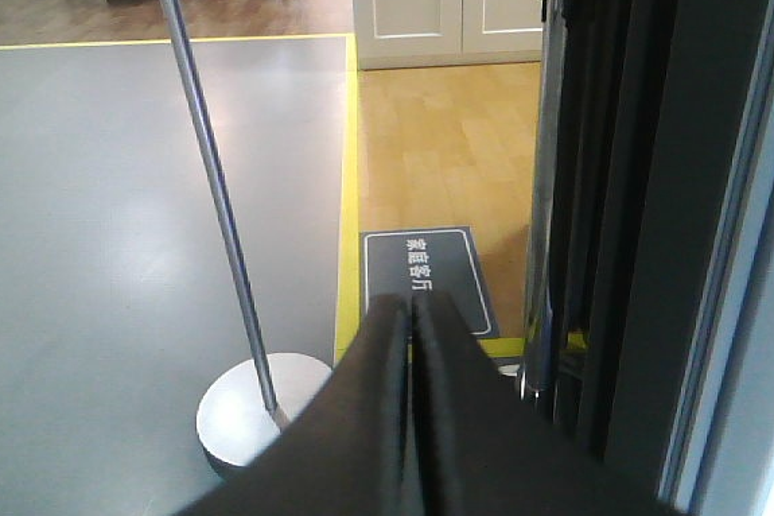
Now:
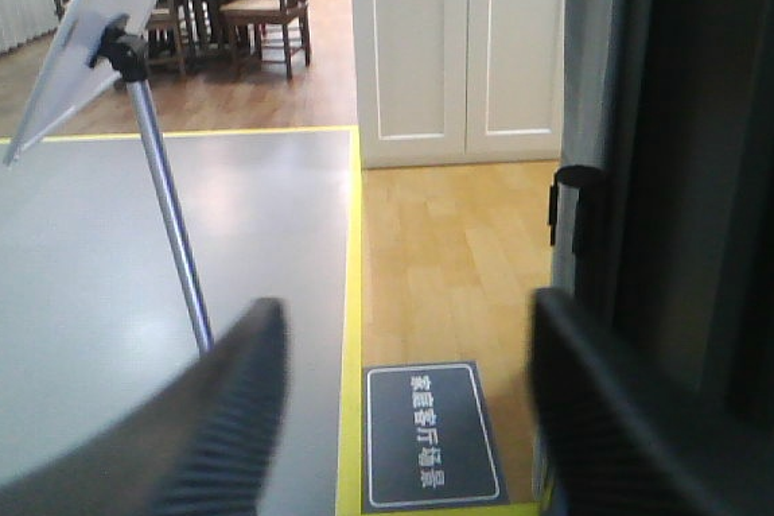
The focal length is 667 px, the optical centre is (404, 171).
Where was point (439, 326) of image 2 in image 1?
[434, 199]
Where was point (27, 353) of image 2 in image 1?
[30, 223]
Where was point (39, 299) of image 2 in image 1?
[40, 179]
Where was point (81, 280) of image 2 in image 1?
[81, 164]
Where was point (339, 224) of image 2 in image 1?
[336, 116]
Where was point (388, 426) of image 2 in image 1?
[384, 278]
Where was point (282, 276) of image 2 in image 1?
[279, 160]
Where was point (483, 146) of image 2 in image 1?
[480, 45]
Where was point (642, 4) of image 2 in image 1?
out of view
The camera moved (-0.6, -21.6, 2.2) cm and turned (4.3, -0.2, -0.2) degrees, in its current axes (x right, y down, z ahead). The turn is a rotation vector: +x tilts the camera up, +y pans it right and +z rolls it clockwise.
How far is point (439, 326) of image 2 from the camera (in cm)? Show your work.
Same point in image 1: (434, 199)
Lens distortion: small
Without the rotation = (434, 199) rotated by (-4.3, 0.2, 0.2) degrees = (436, 250)
Shift in y = 250 - 326 = -76 px
Pixels from centre = 250 - 171 = 79 px
Depth = (focal length * move down - pixels from centre * move ahead) / shift = (667 * (-21.6) - 79 * 2.2) / (-76) = (-14407.2 - 173.8) / (-76) = -14581 / (-76) = 191.9 cm
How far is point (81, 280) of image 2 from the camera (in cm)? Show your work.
Same point in image 1: (81, 164)
Lens distortion: small
Without the rotation = (81, 164) rotated by (-4.3, 0.2, 0.2) degrees = (83, 213)
Shift in y = 213 - 280 = -67 px
Pixels from centre = 213 - 171 = 42 px
Depth = (focal length * move down - pixels from centre * move ahead) / shift = (667 * (-21.6) - 42 * 2.2) / (-67) = (-14407.2 - 92.4) / (-67) = -14499.6 / (-67) = 216.4 cm
